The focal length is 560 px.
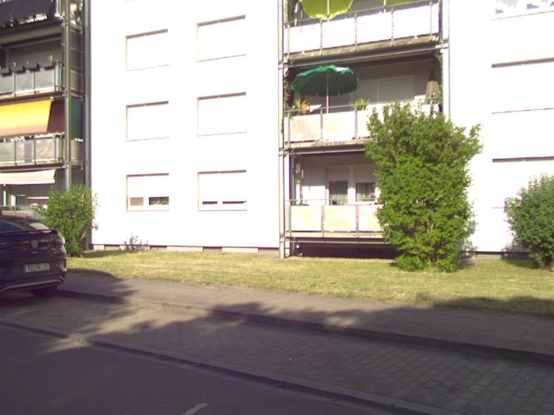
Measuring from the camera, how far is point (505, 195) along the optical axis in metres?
18.0

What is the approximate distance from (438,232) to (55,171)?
16.0m

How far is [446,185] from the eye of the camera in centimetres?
1306

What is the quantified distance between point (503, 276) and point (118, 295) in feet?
26.4

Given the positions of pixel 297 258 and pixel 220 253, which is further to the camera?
pixel 220 253

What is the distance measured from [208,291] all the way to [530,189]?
8945mm

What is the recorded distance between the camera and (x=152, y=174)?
21.5 m

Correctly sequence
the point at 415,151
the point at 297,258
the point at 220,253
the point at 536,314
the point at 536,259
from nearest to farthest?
1. the point at 536,314
2. the point at 415,151
3. the point at 536,259
4. the point at 297,258
5. the point at 220,253

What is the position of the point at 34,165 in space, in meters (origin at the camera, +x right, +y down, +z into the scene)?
(-9.63, -1.62, 21.21)

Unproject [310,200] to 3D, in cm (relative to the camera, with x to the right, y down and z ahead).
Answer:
(111, -25, 1991)

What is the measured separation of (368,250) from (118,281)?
10.3m

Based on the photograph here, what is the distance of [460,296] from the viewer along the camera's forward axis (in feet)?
28.8

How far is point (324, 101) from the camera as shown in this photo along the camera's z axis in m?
19.9

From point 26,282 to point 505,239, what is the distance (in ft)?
46.0

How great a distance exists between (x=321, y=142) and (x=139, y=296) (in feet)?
31.7

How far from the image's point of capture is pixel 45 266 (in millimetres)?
9007

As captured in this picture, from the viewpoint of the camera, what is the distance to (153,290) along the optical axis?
10009 mm

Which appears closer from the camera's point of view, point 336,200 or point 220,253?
point 336,200

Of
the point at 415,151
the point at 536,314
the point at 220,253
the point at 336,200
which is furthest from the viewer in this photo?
the point at 220,253

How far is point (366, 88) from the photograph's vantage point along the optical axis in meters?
19.6

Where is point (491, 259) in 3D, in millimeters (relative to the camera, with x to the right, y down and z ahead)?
(6263, 1499, 17802)

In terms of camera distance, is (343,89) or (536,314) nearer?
(536,314)

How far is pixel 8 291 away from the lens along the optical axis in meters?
8.61
